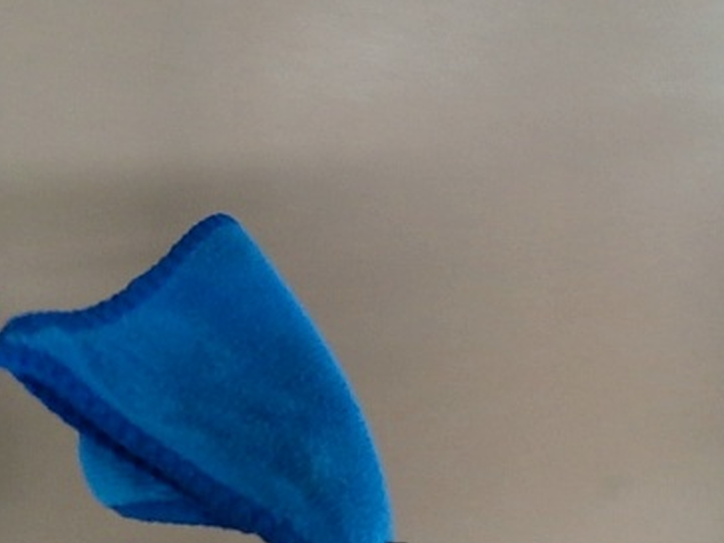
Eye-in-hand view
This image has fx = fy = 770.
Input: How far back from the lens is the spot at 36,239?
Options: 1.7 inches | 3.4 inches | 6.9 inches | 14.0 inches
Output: 14.0 inches
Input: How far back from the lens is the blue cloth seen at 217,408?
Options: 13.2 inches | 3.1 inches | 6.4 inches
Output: 6.4 inches
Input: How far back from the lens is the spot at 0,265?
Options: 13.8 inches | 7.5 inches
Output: 13.8 inches
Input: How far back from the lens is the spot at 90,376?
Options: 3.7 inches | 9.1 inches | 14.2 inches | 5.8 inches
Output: 5.8 inches
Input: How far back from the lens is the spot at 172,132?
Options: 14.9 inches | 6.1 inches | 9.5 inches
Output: 14.9 inches
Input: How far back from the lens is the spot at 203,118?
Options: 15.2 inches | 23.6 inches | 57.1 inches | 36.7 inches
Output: 15.2 inches
